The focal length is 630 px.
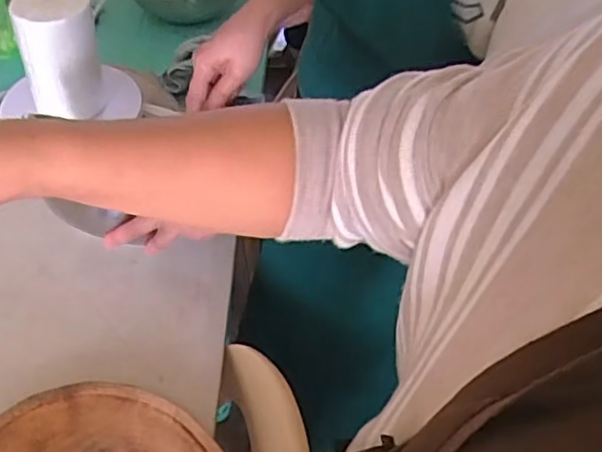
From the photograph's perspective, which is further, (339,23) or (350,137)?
(339,23)

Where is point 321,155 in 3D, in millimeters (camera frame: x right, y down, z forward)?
(9, -38, 365)

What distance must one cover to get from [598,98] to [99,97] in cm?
73.4

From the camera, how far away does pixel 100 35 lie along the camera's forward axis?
112.4cm

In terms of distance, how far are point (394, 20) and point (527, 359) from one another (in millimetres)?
391

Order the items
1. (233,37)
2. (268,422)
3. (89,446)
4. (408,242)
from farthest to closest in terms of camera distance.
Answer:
(233,37) → (268,422) → (89,446) → (408,242)

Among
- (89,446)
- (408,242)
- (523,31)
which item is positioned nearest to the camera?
(408,242)

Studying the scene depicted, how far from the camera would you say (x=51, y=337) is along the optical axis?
0.68m

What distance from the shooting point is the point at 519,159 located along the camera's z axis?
268mm

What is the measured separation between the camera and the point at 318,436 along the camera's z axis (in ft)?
2.52

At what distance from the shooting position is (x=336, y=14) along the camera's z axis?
0.57 meters

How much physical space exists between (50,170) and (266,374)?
0.40 meters

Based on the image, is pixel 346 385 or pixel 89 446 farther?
pixel 346 385

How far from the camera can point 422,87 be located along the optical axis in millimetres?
336

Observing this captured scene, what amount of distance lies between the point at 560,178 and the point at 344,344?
0.53 meters

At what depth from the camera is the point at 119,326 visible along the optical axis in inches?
27.64

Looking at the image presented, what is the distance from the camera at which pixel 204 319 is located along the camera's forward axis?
70.4cm

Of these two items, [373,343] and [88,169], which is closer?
[88,169]

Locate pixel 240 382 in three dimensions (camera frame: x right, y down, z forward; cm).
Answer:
(-6.8, 17.3, 67.8)

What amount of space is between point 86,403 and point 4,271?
207 mm

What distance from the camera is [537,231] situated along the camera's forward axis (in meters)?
0.26

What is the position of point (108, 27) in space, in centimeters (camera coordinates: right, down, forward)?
(-34.6, -34.7, 111.9)

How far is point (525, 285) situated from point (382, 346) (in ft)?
1.66
